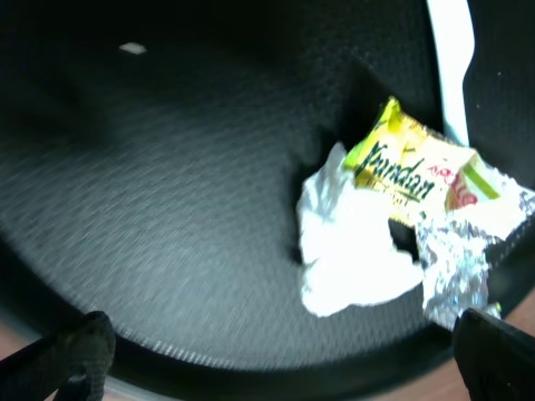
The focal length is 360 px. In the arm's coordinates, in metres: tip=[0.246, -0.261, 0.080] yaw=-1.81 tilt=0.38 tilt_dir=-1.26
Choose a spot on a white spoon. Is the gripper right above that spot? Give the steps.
White spoon: pixel (451, 22)
Spot straight below the gripper: (225, 227)
Error right in the picture ≈ 0.111 m
Error up in the picture ≈ 0.097 m
Picture right, in the arm's axes = (cos(yaw), sin(yaw)) = (cos(-1.81), sin(-1.81)) = (-0.237, -0.972)
Picture up, in the arm's axes = (-sin(yaw), cos(yaw)) = (0.972, -0.237)
Move = error right × picture right + error up × picture up = 0.111 × (-0.237, -0.972) + 0.097 × (0.972, -0.237) = (0.068, -0.131) m
New position = tip + move = (0.246, -0.261) + (0.068, -0.131) = (0.314, -0.392) m
Length of the move = √(0.068² + (-0.131)²) = 0.148 m
Lined up (within 0.02 m)? 0.148 ≥ 0.02, so no
